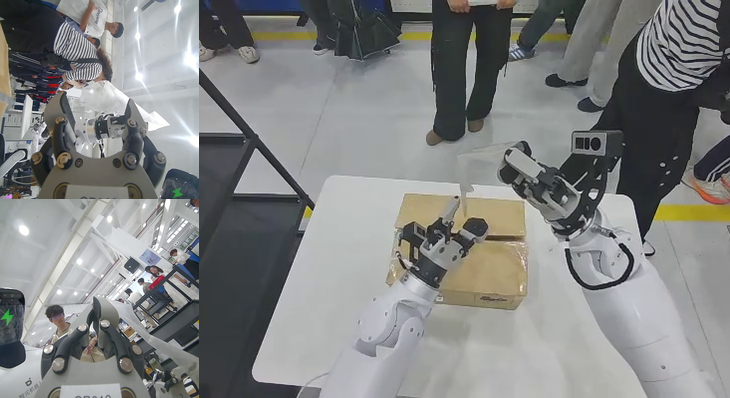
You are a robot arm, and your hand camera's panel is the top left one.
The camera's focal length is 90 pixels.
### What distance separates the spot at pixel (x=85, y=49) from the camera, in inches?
26.9 inches

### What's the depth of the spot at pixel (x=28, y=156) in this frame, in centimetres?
134.7 centimetres

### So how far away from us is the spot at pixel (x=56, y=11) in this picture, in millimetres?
583 millimetres

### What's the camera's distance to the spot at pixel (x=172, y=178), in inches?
15.3 inches

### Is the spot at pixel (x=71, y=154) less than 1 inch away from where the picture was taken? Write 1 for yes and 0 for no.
0

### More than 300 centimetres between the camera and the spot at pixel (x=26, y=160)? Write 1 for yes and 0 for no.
0

